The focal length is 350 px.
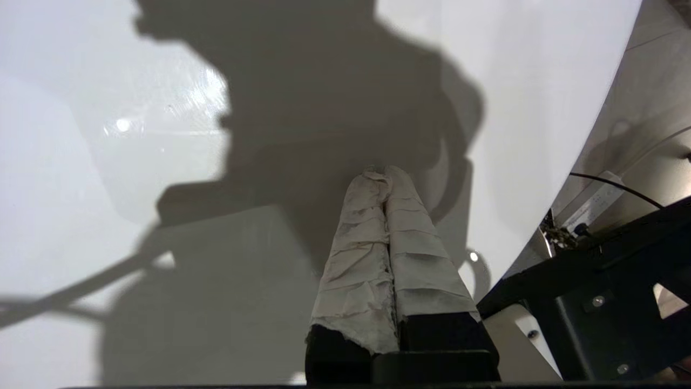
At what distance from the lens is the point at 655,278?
12.62 inches

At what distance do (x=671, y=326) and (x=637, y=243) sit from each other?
0.102 metres

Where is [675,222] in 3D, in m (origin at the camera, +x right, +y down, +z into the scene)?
(0.304, 0.018, 0.319)

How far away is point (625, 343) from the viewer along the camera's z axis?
1.103ft

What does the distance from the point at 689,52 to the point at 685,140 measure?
262 millimetres

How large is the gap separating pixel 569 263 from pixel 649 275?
6.7cm

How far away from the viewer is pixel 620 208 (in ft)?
3.158

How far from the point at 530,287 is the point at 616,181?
0.805 meters

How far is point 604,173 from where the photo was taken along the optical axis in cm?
89.3

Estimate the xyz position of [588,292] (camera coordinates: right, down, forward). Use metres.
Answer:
(0.221, 0.081, 0.315)

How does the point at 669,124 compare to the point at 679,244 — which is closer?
the point at 679,244

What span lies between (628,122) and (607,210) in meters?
0.255

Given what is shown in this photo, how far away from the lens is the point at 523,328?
31.2 cm

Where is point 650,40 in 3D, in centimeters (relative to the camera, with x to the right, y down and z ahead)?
(62.2, -33.2, 70.4)

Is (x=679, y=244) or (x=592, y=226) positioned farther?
(x=592, y=226)

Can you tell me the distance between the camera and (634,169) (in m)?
0.912

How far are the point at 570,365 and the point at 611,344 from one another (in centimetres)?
4.4

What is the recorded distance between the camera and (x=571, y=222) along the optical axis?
928 millimetres

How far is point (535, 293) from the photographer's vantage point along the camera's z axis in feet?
1.073

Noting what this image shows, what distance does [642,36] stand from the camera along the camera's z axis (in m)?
0.695
